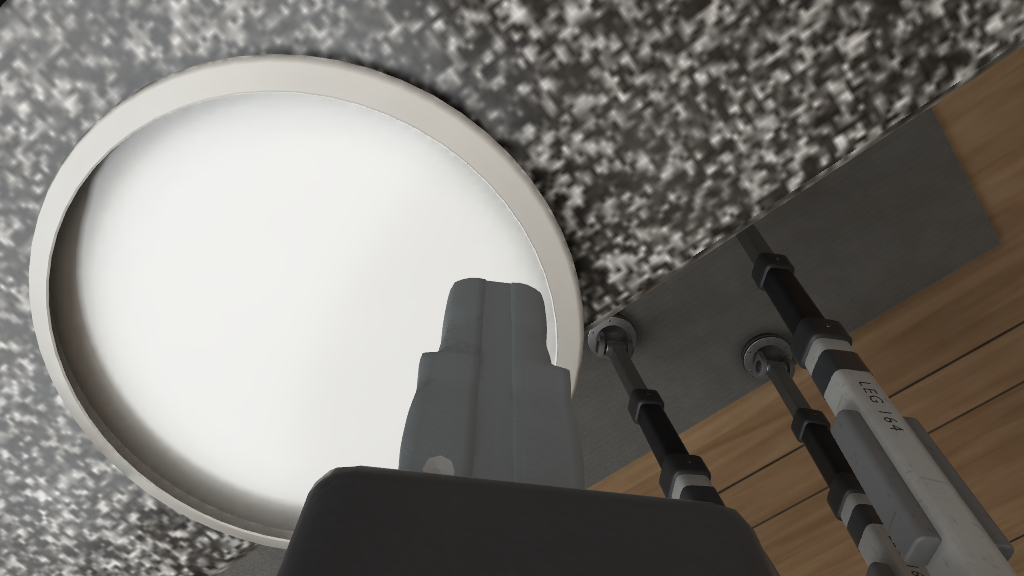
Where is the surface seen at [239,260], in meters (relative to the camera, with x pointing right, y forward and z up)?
(-0.131, 0.342, 0.013)

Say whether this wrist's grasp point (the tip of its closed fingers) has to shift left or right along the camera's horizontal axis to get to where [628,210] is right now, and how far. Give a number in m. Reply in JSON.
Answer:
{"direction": "right", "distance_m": 0.059}

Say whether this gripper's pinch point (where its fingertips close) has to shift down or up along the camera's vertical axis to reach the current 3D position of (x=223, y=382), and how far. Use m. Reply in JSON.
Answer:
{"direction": "down", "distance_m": 0.043}

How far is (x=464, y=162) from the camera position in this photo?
32.3 cm

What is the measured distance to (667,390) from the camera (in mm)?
1450

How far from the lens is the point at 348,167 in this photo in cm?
32.4

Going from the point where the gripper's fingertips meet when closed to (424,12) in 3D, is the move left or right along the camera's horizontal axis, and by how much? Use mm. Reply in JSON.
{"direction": "left", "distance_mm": 33}

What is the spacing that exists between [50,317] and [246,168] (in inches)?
5.04

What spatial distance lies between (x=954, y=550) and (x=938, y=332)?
0.972 m

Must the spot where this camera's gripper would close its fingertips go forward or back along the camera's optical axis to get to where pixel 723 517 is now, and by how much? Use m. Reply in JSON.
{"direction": "back", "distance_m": 0.119}

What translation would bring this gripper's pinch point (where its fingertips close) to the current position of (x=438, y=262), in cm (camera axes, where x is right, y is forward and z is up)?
(-3.1, 17.3, 1.8)

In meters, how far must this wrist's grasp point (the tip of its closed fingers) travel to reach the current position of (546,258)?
0.156

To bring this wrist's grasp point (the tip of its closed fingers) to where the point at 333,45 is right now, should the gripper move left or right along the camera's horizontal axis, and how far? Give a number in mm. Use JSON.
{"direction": "left", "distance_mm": 72}

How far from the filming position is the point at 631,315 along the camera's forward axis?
1.384 metres

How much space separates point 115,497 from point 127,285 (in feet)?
0.447

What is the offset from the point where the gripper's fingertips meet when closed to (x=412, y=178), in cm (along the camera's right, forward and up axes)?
(-4.1, 15.7, 5.6)

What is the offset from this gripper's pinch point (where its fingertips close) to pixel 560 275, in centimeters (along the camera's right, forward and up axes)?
(2.6, 15.8, 1.2)

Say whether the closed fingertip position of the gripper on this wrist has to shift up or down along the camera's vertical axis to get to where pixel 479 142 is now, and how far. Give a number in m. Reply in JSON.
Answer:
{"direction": "up", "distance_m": 0.068}

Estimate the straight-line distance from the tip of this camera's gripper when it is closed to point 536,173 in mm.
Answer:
170

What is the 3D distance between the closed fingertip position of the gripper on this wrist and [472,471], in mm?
71
